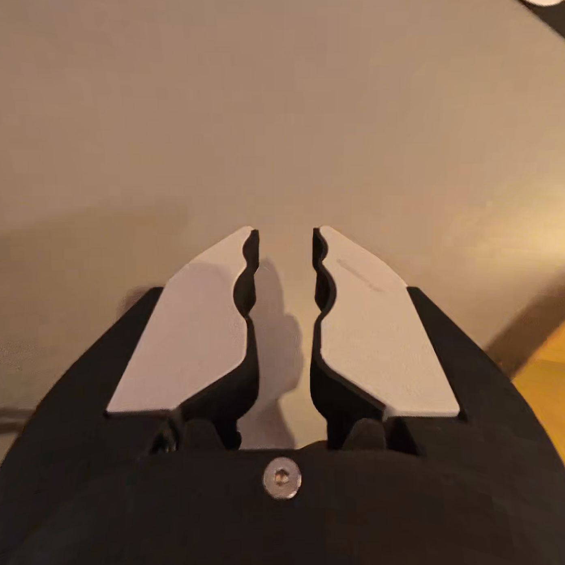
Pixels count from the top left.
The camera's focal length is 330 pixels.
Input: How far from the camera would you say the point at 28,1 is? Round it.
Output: 25 cm.
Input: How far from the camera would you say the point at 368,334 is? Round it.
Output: 8 cm.
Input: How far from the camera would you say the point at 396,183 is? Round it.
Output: 25 cm.
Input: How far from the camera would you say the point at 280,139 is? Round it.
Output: 25 cm.
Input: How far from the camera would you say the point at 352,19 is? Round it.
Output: 28 cm.
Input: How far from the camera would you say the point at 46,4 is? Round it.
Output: 25 cm.
